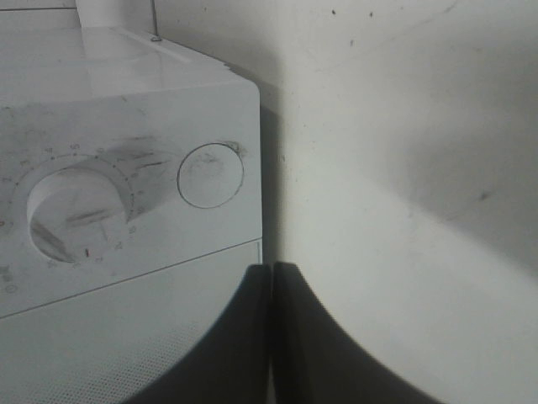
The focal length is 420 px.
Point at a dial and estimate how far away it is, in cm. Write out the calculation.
Location: (76, 212)
Edge pixels: (64, 169), (87, 259)
Size in pixels = sqrt((87 - 64)^2 + (259 - 169)^2) = 93 px
Physical size ≈ 3.9 cm
Depth = focal length * physical size / size in pixels = 420 * 3.9 / 93 = 17.6 cm
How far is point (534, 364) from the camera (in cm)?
12.6
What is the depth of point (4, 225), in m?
0.17
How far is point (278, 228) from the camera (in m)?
0.26
